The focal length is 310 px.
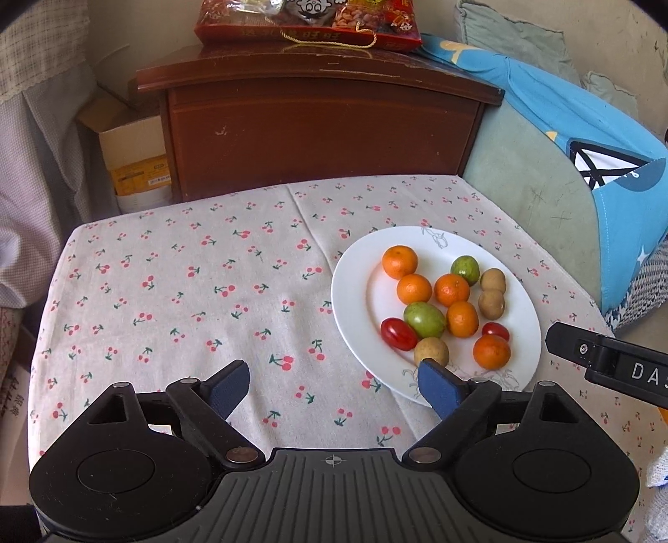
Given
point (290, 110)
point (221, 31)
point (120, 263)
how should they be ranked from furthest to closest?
point (221, 31) > point (290, 110) > point (120, 263)

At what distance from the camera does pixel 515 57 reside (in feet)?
1.514

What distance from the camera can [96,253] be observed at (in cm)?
26.6

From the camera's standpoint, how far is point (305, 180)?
1.327 ft

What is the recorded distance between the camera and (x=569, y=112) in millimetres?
257

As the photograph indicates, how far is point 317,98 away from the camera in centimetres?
32.2

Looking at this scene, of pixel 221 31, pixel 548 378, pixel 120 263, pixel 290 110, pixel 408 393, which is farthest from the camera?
pixel 221 31

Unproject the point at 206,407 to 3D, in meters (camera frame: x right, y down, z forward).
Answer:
(-0.037, 0.034, 0.079)

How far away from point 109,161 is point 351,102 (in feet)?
1.288

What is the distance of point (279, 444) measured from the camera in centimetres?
18.3

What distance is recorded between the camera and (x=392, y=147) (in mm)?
403

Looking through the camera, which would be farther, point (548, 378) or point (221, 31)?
point (221, 31)

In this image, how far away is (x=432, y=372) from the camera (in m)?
0.125

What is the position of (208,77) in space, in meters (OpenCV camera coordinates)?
(-0.135, -0.225, 0.256)

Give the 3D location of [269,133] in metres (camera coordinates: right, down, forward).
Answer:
(-0.080, -0.189, 0.342)

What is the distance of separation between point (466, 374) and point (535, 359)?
0.073 meters

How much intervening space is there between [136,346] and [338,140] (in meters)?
0.333

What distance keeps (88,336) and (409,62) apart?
49.0cm

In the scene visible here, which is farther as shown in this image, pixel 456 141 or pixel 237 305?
pixel 456 141

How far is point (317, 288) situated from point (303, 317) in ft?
0.105

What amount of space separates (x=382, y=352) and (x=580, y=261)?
0.292m

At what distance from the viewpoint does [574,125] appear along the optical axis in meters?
0.257

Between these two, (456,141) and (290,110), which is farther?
(456,141)
